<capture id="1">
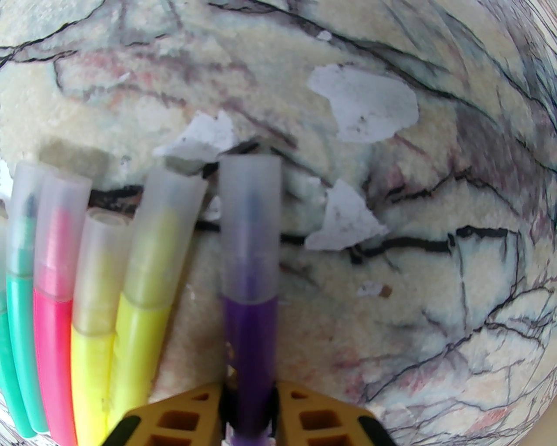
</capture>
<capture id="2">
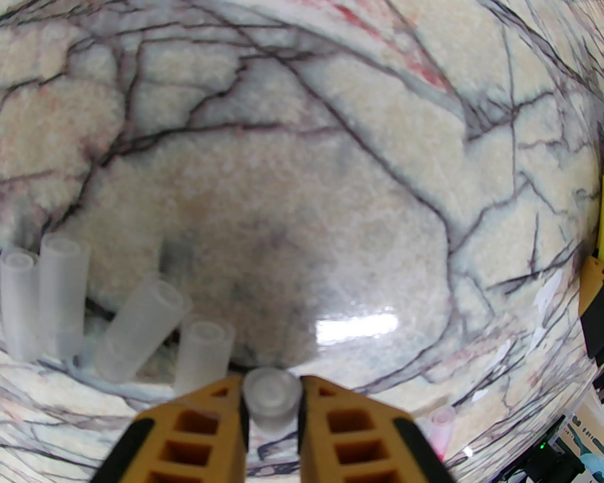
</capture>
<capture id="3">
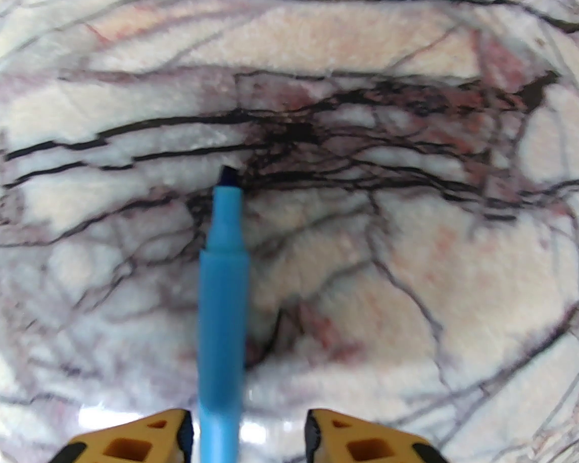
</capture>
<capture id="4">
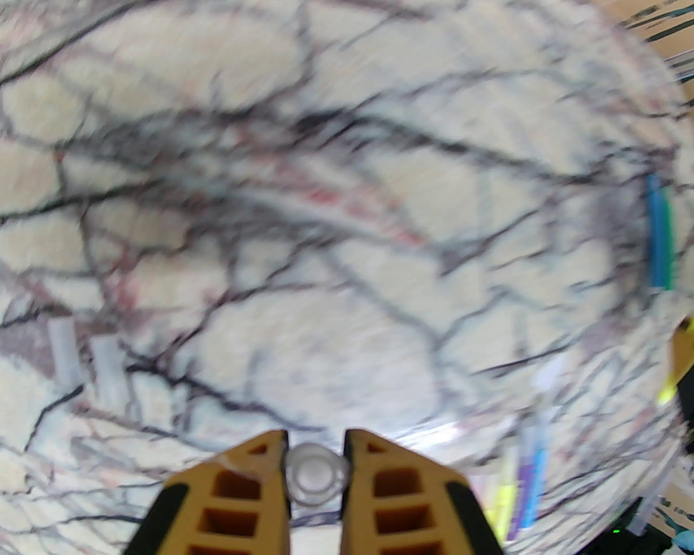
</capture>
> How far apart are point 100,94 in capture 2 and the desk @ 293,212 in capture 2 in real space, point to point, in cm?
Approx. 6.4cm
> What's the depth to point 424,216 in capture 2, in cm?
Approx. 9.5cm
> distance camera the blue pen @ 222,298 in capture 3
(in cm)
Approx. 9.6cm
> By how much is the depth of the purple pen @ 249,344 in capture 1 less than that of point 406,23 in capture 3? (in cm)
3.6cm
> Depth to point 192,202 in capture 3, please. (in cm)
Approx. 10.7cm
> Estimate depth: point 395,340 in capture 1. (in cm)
Approx. 9.0cm
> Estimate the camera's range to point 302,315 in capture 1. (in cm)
Approx. 8.6cm
